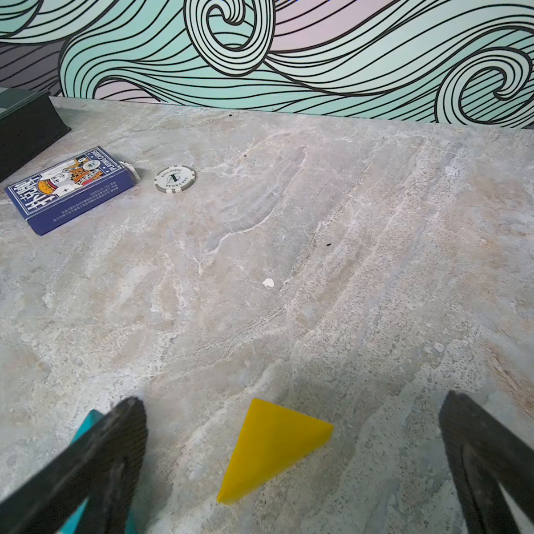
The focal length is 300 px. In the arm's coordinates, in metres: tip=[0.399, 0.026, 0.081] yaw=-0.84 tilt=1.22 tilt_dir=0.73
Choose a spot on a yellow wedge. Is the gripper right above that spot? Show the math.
Yellow wedge: at (271, 447)
Where the gripper would land: (291, 483)
Error right in the picture ≈ -0.010 m
Error up in the picture ≈ 0.010 m
Picture right, in the arm's axes = (cos(yaw), sin(yaw)) = (cos(-0.84), sin(-0.84)) = (0.667, -0.745)
Picture up, in the arm's axes = (-sin(yaw), cos(yaw)) = (0.745, 0.667)
Move = error right · picture right + error up · picture up = -0.010 · (0.667, -0.745) + 0.010 · (0.745, 0.667) = (0.001, 0.014) m
Goal = tip + move = (0.399, 0.026) + (0.001, 0.014) = (0.400, 0.040) m
Length of the move = √(0.001² + 0.014²) = 0.014 m
Lined up (within 0.02 m)? 0.014 < 0.02, so yes
